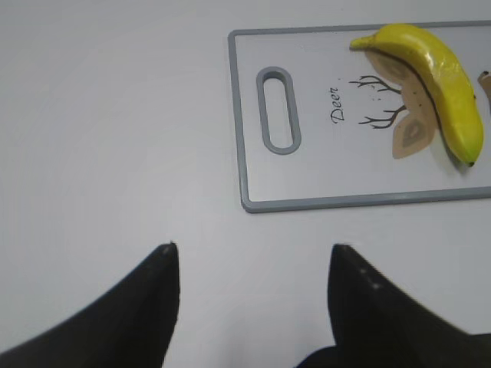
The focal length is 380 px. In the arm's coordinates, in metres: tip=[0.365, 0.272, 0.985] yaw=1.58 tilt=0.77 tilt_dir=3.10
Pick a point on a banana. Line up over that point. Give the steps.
Banana: at (406, 42)
Where the gripper would land: (238, 313)
Offset right in the picture ≈ 0.178 m
Offset up in the picture ≈ 0.275 m
Picture right, in the arm's axes = (cos(yaw), sin(yaw)) = (cos(1.58), sin(1.58)) = (-0.009, 1.000)
Picture up, in the arm's axes = (-sin(yaw), cos(yaw)) = (-1.000, -0.009)
Move = offset right * picture right + offset up * picture up = 0.178 * (-0.009, 1.000) + 0.275 * (-1.000, -0.009) = (-0.277, 0.176) m
Target = tip + move = (0.365, 0.272) + (-0.277, 0.176) = (0.088, 0.448) m
Distance to move = sqrt((-0.277)^2 + 0.176^2) = 0.328 m
Lined up before moving (within 0.02 m)? 0.328 >= 0.02, so no
